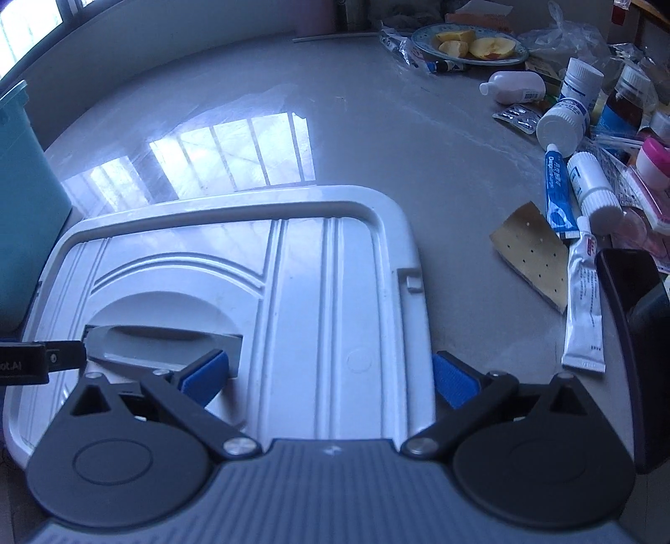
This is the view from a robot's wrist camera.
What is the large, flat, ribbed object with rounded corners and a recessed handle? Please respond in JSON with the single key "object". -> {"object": "plastic storage bin lid"}
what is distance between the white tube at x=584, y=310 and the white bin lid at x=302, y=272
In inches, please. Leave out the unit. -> 7.9
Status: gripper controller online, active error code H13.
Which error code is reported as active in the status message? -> The active error code is H13.
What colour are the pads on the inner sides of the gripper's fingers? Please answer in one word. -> Blue
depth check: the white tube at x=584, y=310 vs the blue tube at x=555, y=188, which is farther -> blue tube
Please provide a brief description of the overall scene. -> A gripper is positioned above a smooth, glossy surface on which a large plastic lid rests. Various bottles, tubes and packets are cluttered along the right side, and a plate of cut food sits towards the back. Light from a window is reflected on the surface.
